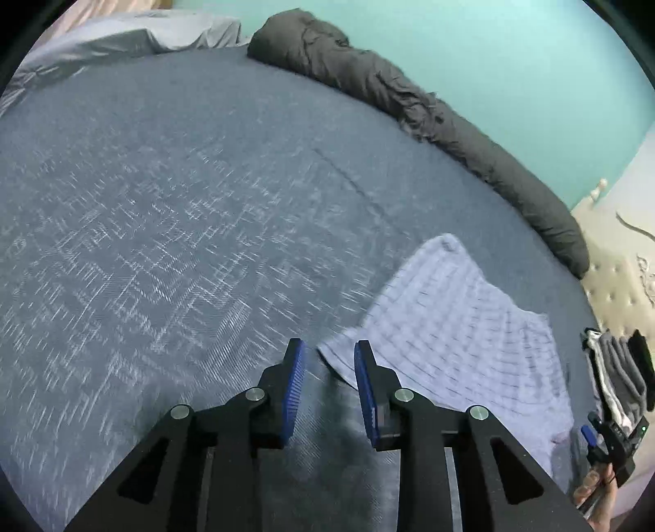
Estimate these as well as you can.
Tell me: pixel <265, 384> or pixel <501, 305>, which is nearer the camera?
Pixel <265, 384>.
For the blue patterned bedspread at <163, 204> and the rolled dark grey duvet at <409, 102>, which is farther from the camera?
The rolled dark grey duvet.
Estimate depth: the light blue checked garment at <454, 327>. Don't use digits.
Twenty-one centimetres.
